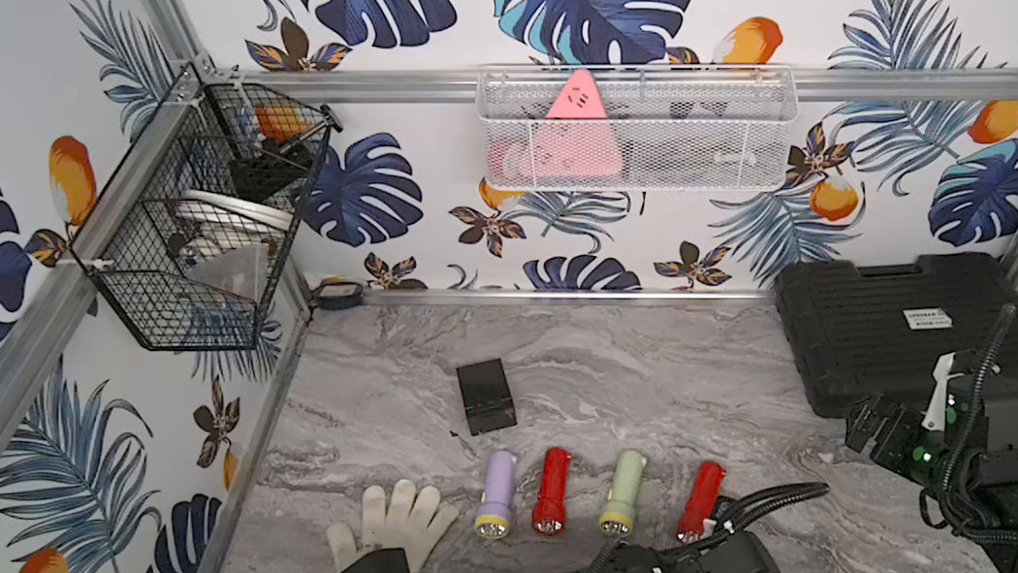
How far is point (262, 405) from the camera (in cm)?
115.8
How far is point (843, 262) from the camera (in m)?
1.215
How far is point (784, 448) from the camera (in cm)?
105.6
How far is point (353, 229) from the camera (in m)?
1.179
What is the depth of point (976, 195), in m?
1.120
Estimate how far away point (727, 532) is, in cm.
63.5
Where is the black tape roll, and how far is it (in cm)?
(332, 293), 123.2 cm
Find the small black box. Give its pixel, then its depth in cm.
(484, 387), 107.4 cm
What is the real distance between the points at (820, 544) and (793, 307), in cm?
38.4
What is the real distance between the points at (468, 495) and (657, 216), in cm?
52.8
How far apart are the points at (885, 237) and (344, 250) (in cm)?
90.4
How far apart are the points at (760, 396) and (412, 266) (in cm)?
62.7
